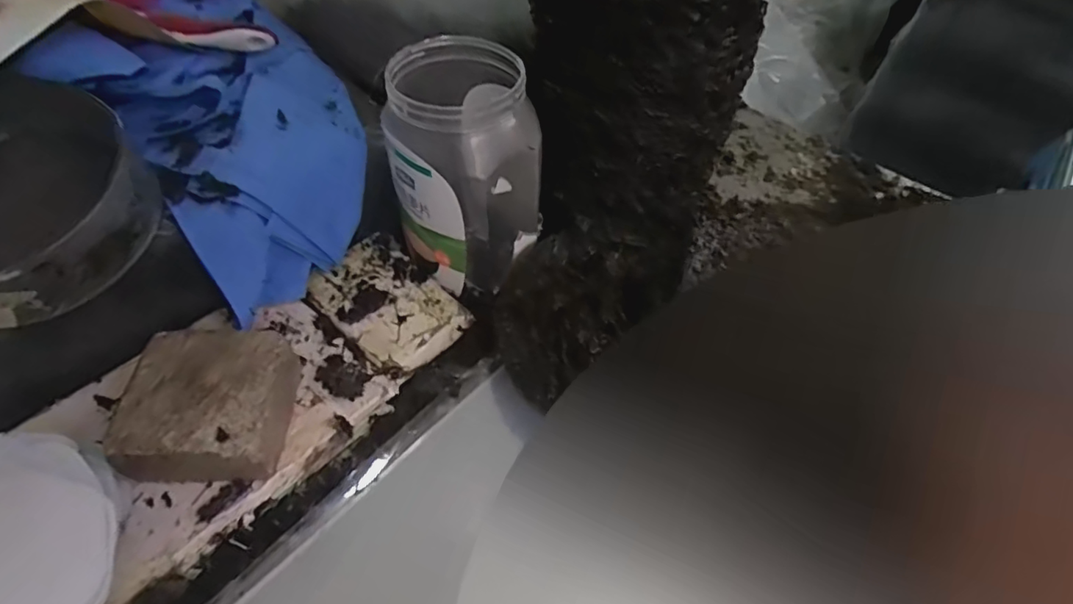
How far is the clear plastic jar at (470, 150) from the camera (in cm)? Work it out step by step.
Opposite edges: (440, 35), (492, 294)
Actual span ≈ 23.3 cm
Span in the image = √((492 - 440)² + (294 - 35)²) = 264 px
Focal length ≈ 560 px
Distance = focal length × actual span / span in the image = 560 × 23.3 / 264 = 49.4 cm
